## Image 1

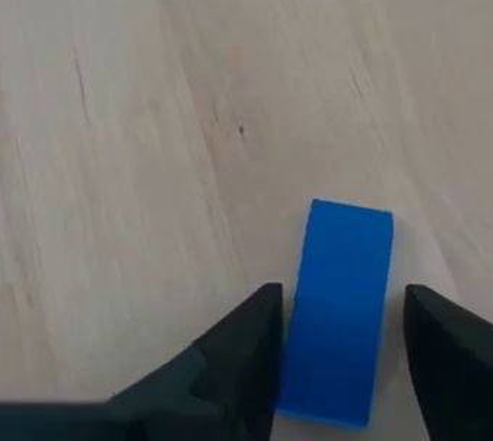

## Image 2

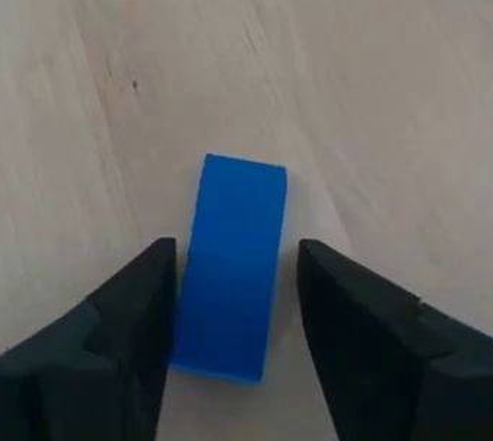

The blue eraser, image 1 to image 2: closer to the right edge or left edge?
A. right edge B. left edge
B
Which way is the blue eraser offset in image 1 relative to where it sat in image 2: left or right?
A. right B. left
A
